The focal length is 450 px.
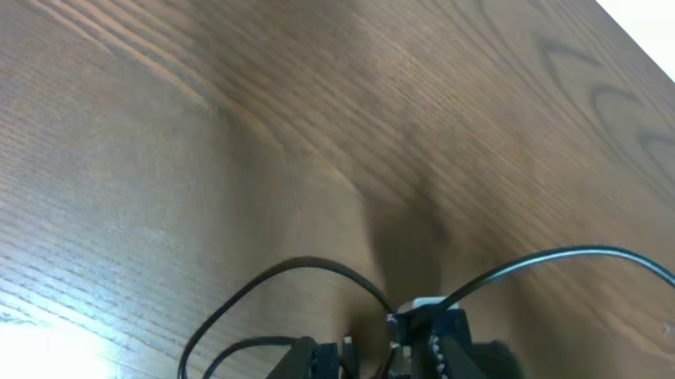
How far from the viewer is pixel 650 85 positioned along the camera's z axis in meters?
0.558

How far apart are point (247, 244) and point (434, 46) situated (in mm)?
255

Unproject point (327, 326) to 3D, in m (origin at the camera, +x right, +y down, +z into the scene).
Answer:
(-0.008, 0.118, 0.386)

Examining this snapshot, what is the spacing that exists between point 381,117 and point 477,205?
5.32 inches

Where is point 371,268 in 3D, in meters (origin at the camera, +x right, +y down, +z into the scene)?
(0.031, 0.071, 0.403)

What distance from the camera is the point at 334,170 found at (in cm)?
39.3

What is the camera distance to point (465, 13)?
0.450m

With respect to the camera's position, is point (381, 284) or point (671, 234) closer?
point (381, 284)

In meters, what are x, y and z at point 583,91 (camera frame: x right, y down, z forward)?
(0.289, -0.116, 0.511)

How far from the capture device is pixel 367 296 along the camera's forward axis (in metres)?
0.401

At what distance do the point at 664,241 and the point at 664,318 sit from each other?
0.335 feet

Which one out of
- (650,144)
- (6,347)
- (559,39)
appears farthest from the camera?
(650,144)

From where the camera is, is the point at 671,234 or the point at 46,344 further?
the point at 671,234

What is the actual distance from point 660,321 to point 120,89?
2.177 ft

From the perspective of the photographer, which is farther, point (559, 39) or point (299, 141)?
point (559, 39)

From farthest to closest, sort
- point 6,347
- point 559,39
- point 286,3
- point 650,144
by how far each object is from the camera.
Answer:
point 650,144 → point 559,39 → point 286,3 → point 6,347

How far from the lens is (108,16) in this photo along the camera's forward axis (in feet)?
1.099

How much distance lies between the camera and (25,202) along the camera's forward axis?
12.34 inches

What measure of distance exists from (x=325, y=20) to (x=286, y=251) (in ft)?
0.655

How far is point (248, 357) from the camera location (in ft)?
1.186

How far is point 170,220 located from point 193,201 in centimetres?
2.1

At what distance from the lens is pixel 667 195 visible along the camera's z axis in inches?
22.24

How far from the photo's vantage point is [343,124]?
1.305 ft
